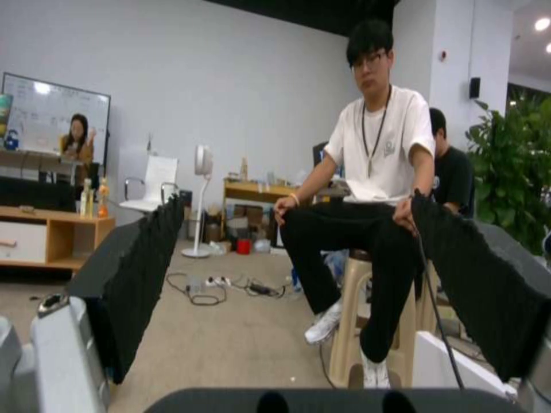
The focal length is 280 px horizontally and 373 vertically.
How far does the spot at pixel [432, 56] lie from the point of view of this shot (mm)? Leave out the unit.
3874
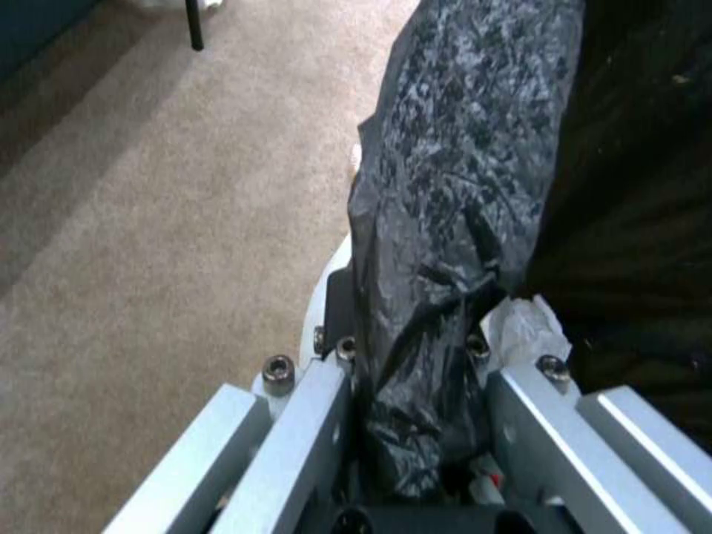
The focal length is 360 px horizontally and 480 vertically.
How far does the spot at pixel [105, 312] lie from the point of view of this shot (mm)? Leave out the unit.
492
